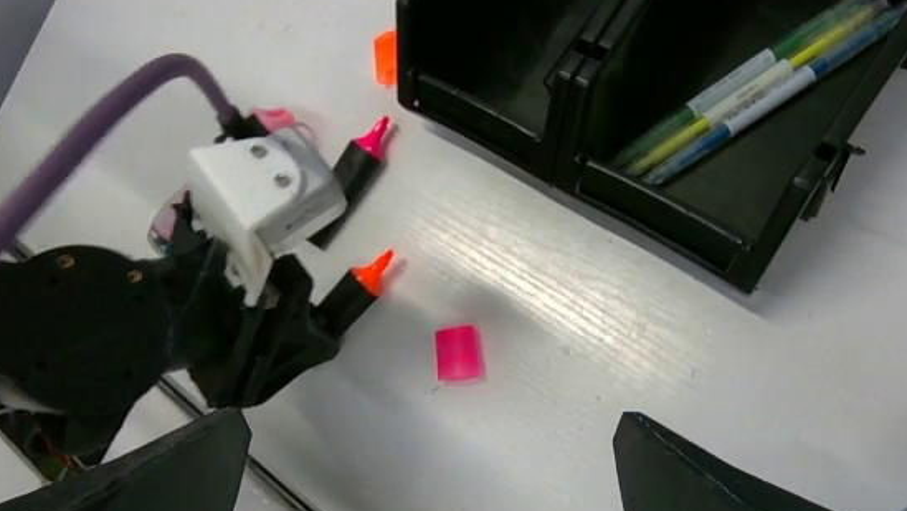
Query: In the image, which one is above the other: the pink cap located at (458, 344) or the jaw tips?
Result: the pink cap located at (458, 344)
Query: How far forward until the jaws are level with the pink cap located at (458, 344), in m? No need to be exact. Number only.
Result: 0.17
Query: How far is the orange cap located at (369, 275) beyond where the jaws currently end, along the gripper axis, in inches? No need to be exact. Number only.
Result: 9
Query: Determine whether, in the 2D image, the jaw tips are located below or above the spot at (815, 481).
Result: above
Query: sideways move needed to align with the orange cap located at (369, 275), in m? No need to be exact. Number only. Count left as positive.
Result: 0.05
